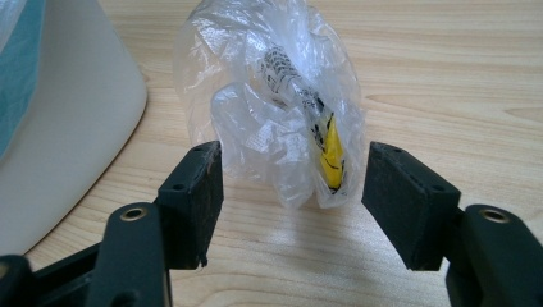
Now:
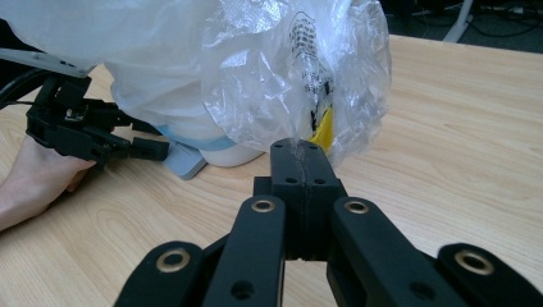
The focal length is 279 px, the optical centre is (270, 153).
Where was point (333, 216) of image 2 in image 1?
on the gripper
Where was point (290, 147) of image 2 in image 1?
moved
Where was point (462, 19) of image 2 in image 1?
out of view
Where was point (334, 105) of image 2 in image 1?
moved
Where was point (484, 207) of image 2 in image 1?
hidden
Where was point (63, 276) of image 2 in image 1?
out of view
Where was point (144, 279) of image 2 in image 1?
on the gripper
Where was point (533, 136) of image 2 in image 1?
[499, 88]
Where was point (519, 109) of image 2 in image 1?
[464, 49]
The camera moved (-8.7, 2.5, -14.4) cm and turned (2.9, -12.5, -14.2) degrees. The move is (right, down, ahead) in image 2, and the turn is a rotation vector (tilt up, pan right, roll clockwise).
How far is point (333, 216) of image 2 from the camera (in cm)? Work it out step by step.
In image 1: it moves with the camera, so can't triangulate
Estimated depth: about 7.5 cm
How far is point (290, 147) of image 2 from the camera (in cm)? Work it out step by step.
In image 1: it moved, so can't triangulate
Estimated depth: about 11.9 cm
